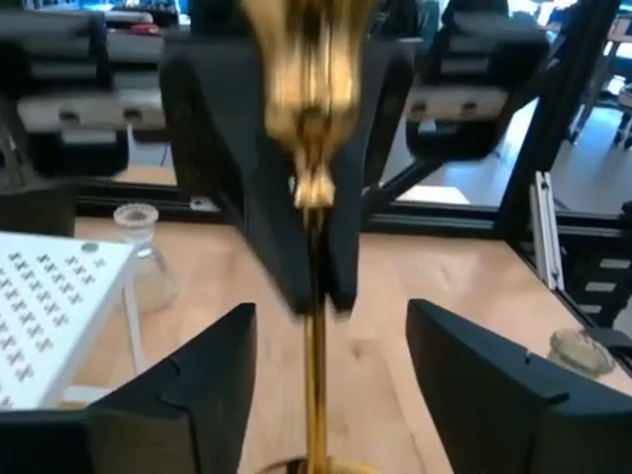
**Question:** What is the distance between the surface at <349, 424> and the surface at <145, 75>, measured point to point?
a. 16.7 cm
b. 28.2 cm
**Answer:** b

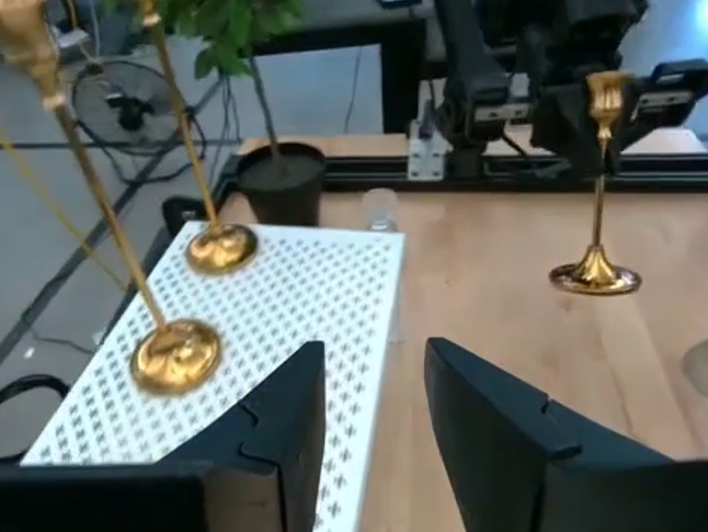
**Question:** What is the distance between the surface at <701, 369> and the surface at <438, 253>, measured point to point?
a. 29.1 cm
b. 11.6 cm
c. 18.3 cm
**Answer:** a

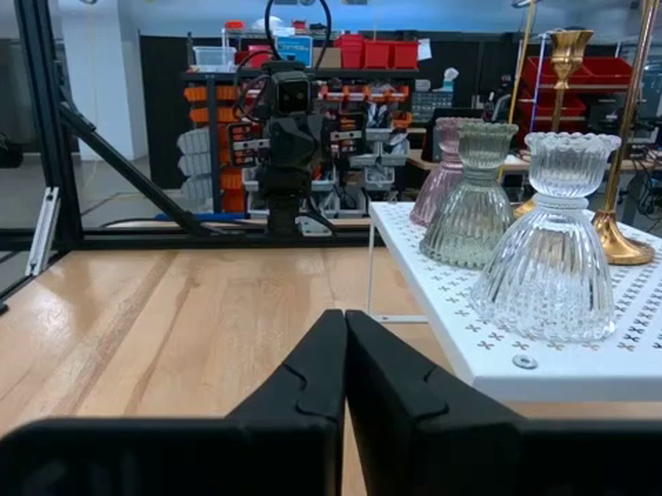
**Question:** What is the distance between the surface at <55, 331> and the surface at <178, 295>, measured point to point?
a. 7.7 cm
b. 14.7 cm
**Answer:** b

